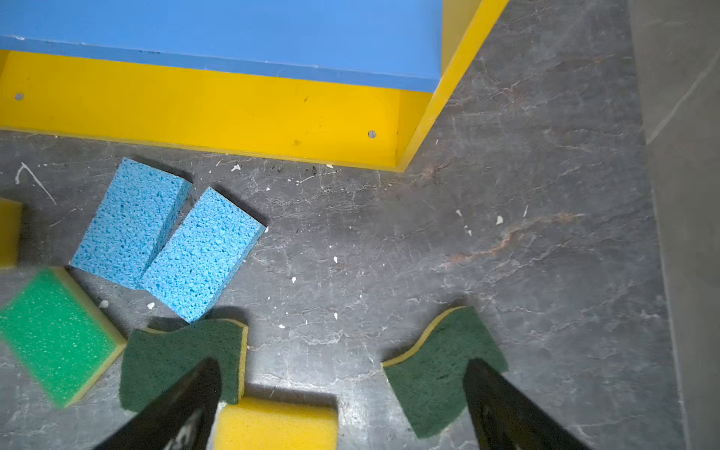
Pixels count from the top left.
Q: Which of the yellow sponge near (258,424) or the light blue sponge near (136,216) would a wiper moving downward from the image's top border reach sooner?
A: The light blue sponge
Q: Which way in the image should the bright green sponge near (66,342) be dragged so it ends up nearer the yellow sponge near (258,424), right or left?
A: Right
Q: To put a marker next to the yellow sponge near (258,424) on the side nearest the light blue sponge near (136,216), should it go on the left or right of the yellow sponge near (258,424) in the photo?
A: Left
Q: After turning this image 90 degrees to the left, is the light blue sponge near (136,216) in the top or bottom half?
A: Bottom
